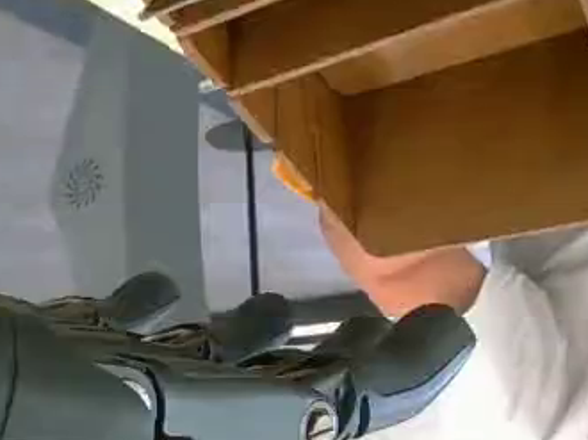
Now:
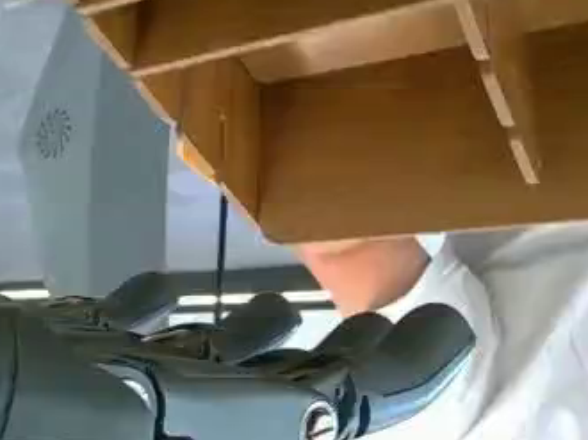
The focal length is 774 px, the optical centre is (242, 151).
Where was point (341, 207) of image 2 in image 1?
[446, 212]
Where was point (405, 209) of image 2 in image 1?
[508, 207]
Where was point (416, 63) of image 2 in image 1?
[505, 58]
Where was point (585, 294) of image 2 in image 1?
out of view
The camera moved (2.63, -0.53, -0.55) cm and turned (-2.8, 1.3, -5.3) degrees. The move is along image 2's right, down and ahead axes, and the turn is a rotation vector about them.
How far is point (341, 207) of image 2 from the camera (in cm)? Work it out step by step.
In image 1: (446, 212)
Lens distortion: small
With the camera's turn undone = (446, 212) rotated by (2.8, -1.3, 5.3) degrees = (422, 191)
Shift in x = 422 - 341 = 81 px
Pixels from centre = 422 - 242 = 180 px
Depth = (focal length * move right - pixels from centre * move ahead) / shift = (774 * 2.63 - 180 * (-0.55)) / 81 = (2035.62 - (-99)) / 81 = 2134.62 / 81 = 26.4 cm
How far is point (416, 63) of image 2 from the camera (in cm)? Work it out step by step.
In image 1: (505, 58)
Lens distortion: small
With the camera's turn undone = (505, 58) rotated by (2.8, -1.3, 5.3) degrees = (496, 44)
Shift in x = 496 - 416 = 80 px
Pixels from centre = 496 - 242 = 254 px
Depth = (focal length * move right - pixels from centre * move ahead) / shift = (774 * 2.63 - 254 * (-0.55)) / 80 = (2035.62 - (-139.7)) / 80 = 2175.32 / 80 = 27.2 cm
